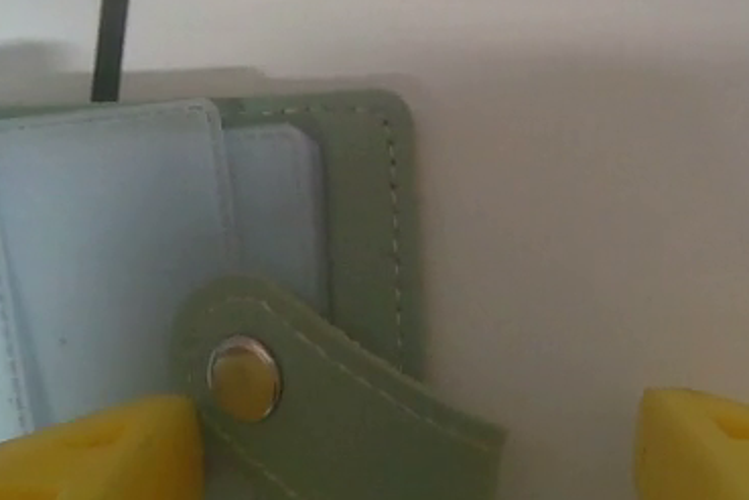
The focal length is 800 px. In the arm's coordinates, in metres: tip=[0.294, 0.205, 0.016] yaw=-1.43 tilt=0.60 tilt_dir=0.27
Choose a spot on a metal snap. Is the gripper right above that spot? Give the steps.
Metal snap: at (244, 379)
Spot straight below the gripper: (417, 433)
Offset right in the picture ≈ -0.021 m
Offset up in the picture ≈ 0.007 m
Picture right, in the arm's axes = (cos(yaw), sin(yaw)) = (cos(-1.43), sin(-1.43)) = (0.140, -0.990)
Picture up, in the arm's axes = (-sin(yaw), cos(yaw)) = (0.990, 0.140)
Move = offset right × picture right + offset up × picture up = -0.021 × (0.140, -0.990) + 0.007 × (0.990, 0.140) = (0.004, 0.022) m
Goal = tip + move = (0.294, 0.205) + (0.004, 0.022) = (0.298, 0.227) m
Length of the move = √(0.004² + 0.022²) = 0.022 m
Lined up (within 0.02 m)? 0.022 ≥ 0.02, so no
